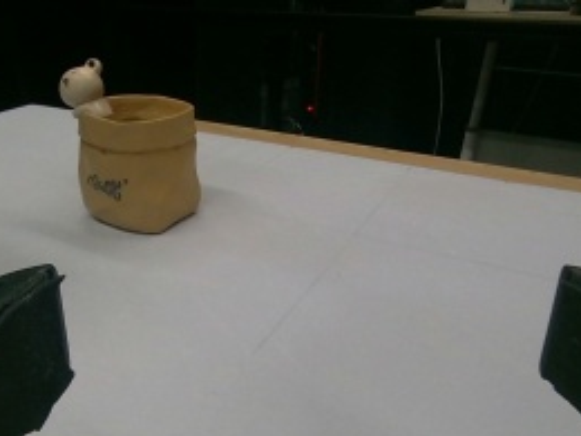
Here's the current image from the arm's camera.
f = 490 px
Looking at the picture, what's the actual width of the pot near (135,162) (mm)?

78

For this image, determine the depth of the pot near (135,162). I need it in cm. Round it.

30

